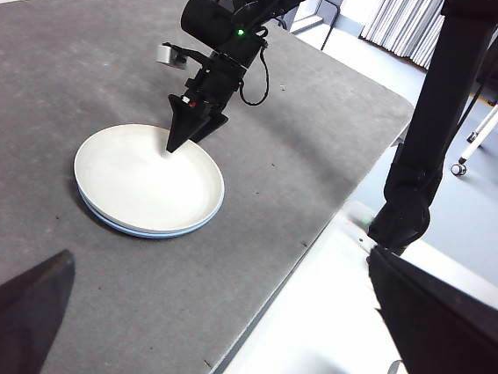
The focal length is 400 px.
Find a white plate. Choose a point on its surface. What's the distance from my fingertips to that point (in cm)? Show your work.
Where the fingertips would meet: pixel (226, 259), depth: about 12.3 cm
White plate: pixel (149, 189), depth: about 54.7 cm
Forward = object depth - fingertip depth = 54.7 - 12.3 = 42.4 cm
Right of the fingertips: about -10.2 cm
Down from the fingertips: about 0.7 cm
Straight-line distance = sqrt(forward^2 + right^2 + down^2) = sqrt(42.4^2 + (-10.2)^2 + 0.7^2) = 43.6 cm
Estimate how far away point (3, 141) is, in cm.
56.0
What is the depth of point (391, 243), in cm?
57.9
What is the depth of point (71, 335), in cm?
39.9
